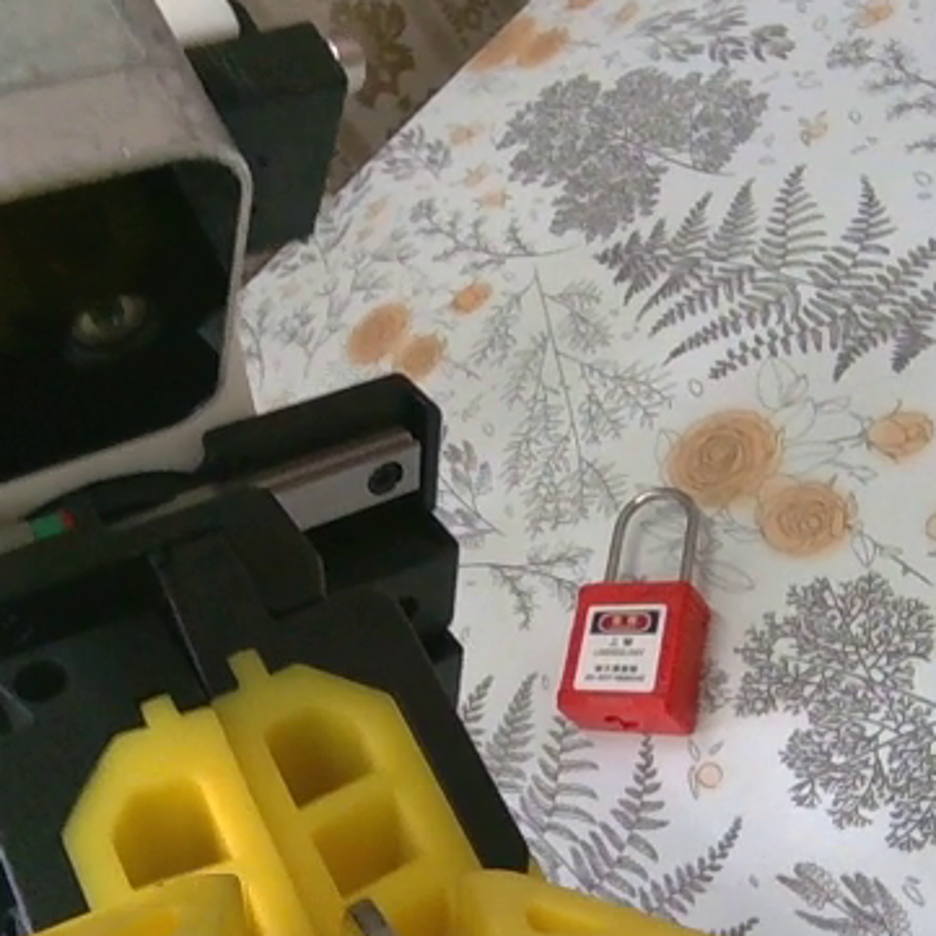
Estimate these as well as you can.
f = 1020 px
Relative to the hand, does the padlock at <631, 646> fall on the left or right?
right

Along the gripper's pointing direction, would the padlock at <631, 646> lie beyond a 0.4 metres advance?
No

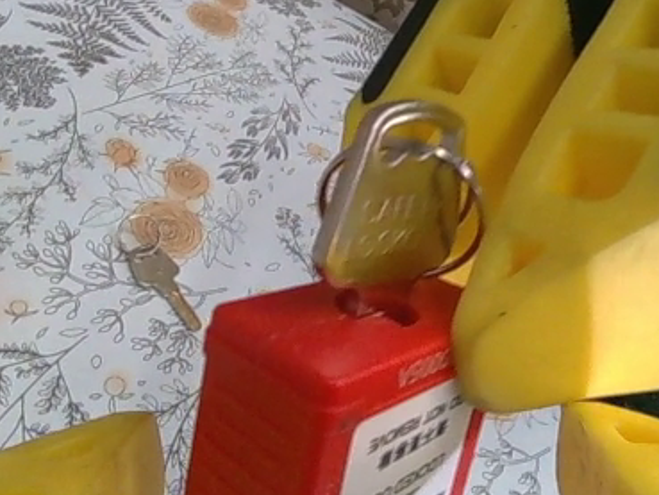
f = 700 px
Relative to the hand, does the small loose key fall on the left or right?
left

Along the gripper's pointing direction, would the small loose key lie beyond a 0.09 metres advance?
Yes

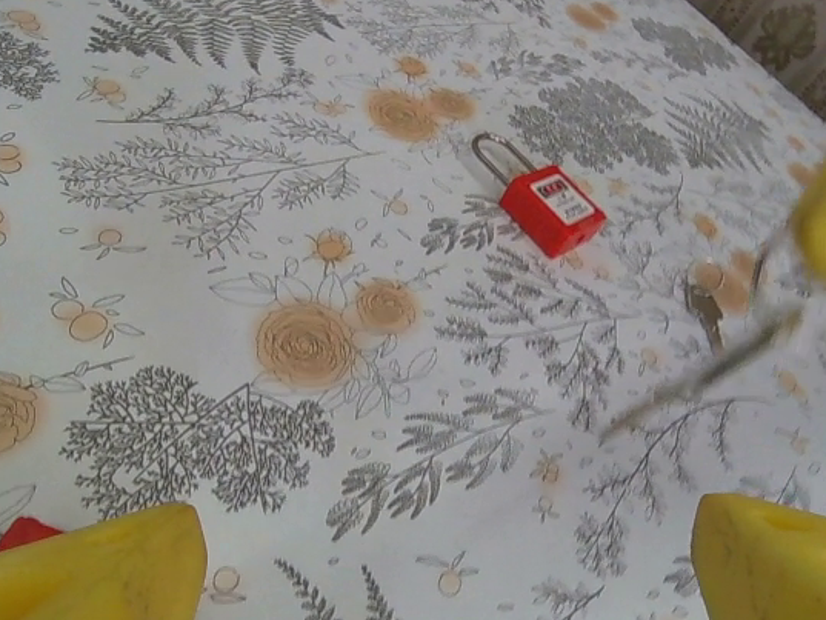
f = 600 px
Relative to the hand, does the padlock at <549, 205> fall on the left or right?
right

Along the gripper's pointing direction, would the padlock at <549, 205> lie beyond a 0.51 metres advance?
No

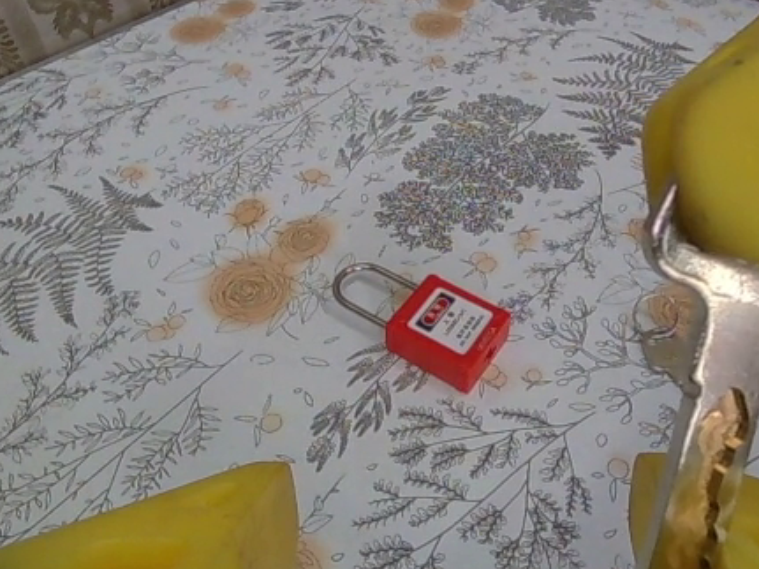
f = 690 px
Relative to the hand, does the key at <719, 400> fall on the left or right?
right

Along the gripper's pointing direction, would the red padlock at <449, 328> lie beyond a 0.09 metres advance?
Yes

